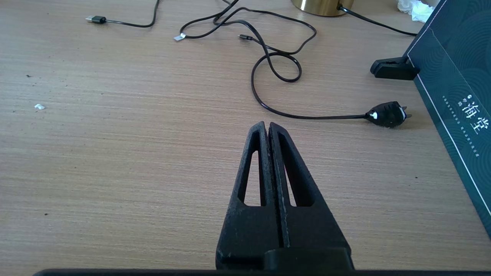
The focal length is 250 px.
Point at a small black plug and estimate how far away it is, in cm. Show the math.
Position in the image: (388, 115)
Edges: (383, 103), (393, 127)
Size in pixels = sqrt((393 - 383)^2 + (127 - 103)^2) = 26 px
True size: about 3.1 cm
Depth = focal length * true size / size in pixels = 250 * 3.1 / 26 = 29.8 cm
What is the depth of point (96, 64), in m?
0.344
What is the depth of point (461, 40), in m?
0.274
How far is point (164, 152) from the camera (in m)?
0.268
